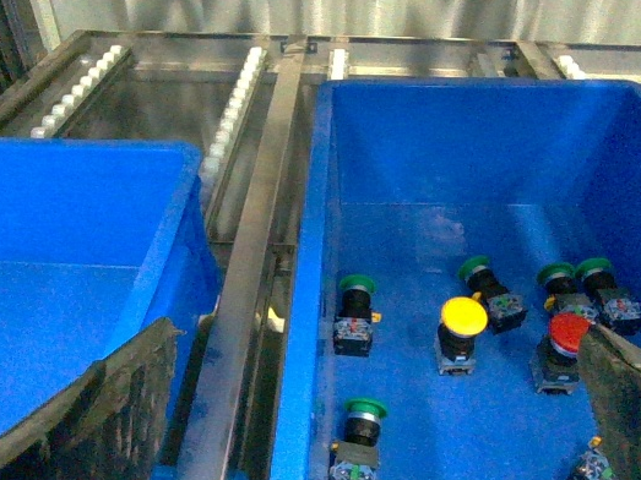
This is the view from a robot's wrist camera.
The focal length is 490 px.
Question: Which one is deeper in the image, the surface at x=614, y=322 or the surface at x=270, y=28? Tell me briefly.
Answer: the surface at x=270, y=28

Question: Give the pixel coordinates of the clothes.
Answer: I can't spot any clothes.

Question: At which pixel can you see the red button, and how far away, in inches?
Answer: x=569, y=333, 16 inches

